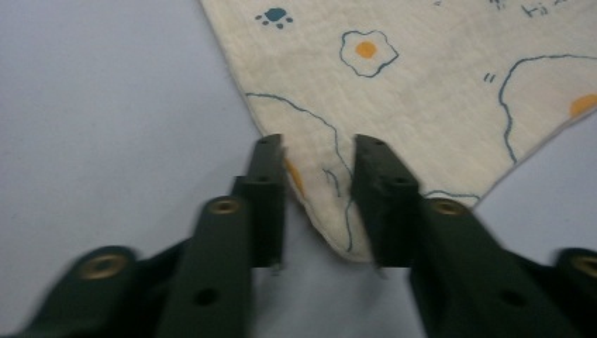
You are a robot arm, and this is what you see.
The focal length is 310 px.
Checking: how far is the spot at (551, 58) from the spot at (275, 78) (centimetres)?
14.0 cm.

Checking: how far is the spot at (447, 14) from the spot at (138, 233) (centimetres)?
17.9 cm.

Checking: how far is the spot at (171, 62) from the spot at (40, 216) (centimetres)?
7.9 cm.

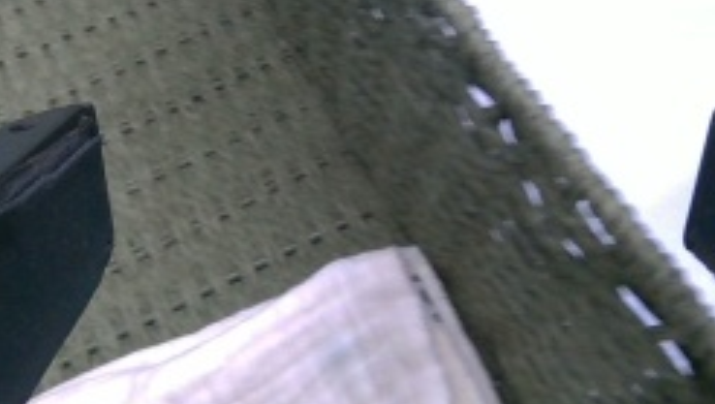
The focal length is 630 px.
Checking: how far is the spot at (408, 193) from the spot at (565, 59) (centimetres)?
11.2 cm.

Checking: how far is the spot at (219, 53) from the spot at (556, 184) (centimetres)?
18.0 cm.

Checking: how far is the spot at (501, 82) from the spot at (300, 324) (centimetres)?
9.6 cm.

